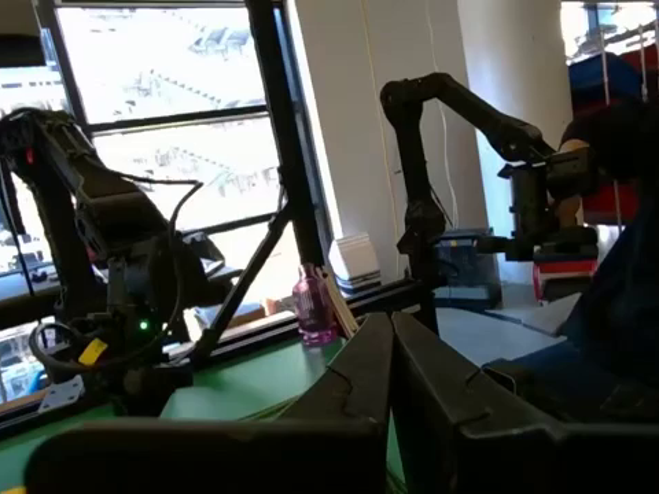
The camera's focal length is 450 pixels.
[INFO] viewer distance to the surface at [455, 465]: 0.06 m
[INFO] the surface at [229, 188] to the small purple vase located at [310, 305] straight line: 2.92 m
[INFO] the surface at [229, 48] depth estimate: 3.40 m
[INFO] true distance the surface at [229, 48] to the surface at [455, 465]: 3.75 m
[INFO] proximity winner the small purple vase located at [310, 305] vs the surface at [229, 188]: the small purple vase located at [310, 305]
